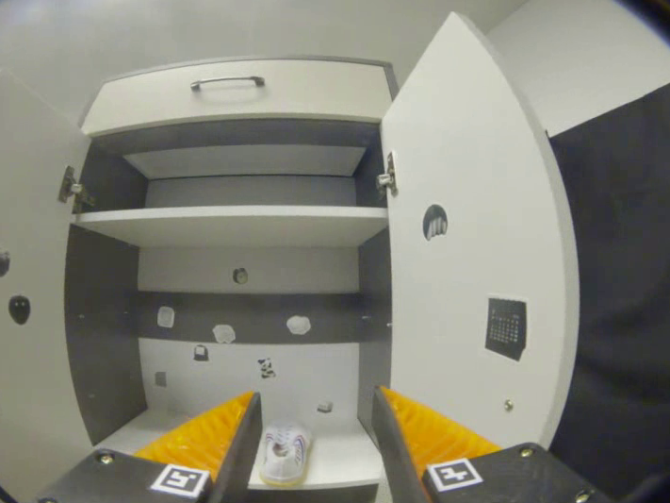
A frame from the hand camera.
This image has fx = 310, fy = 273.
1. Which sits further from the lens, pixel (209, 48) or the handle seen at (226, 83)? Tell me briefly.
That's pixel (209, 48).
2. Of the two, pixel (568, 271) and pixel (340, 452), which one is farther back? Tell me briefly.
That's pixel (340, 452).
3. What's the camera's distance to pixel (341, 200)? Tell me briefly.
I'd estimate 645 mm.
4. I need the actual distance from pixel (340, 452) to the handle seen at (226, 83), not the on-screen one. Tell me briefly.
~720 mm
5. Depth order question: does pixel (129, 352) come after pixel (89, 356) going away from the camera?
yes
